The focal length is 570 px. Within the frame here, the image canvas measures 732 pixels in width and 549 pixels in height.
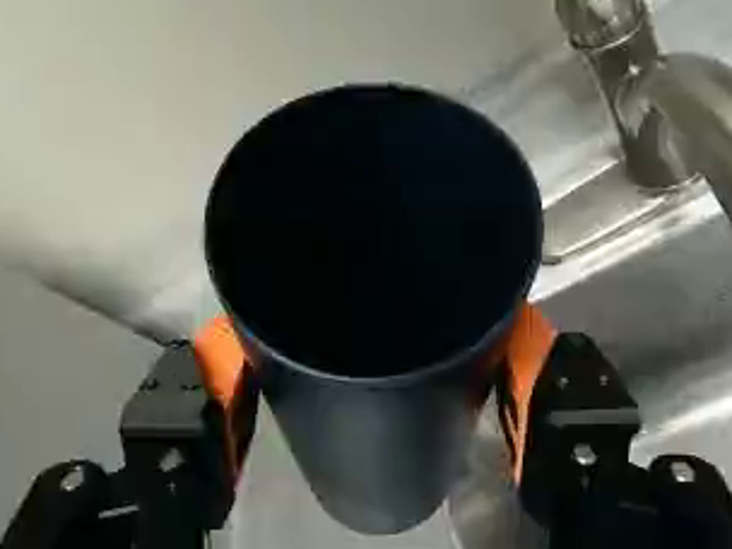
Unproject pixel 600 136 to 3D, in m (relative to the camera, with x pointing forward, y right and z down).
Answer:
(0.508, 0.212, -0.125)

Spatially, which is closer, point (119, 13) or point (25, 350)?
point (119, 13)

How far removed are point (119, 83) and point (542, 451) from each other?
17.01 inches

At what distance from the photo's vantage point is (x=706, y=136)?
0.222 m

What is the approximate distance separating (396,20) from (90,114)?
0.259m

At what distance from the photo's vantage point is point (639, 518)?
0.397 ft

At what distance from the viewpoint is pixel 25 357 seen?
18.13 inches

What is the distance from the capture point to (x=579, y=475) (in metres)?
0.124

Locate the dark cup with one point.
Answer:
[376,449]

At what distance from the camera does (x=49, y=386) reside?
46.9 cm

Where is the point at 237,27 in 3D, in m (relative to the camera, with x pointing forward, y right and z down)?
(0.421, -0.098, -0.187)

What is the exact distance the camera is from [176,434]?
0.128m

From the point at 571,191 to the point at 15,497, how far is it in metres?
0.479

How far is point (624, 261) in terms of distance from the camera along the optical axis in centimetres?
44.9

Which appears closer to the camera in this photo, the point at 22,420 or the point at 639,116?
the point at 639,116

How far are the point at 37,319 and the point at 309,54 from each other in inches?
12.22

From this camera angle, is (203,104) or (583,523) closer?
(583,523)

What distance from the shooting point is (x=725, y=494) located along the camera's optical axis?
0.396 feet
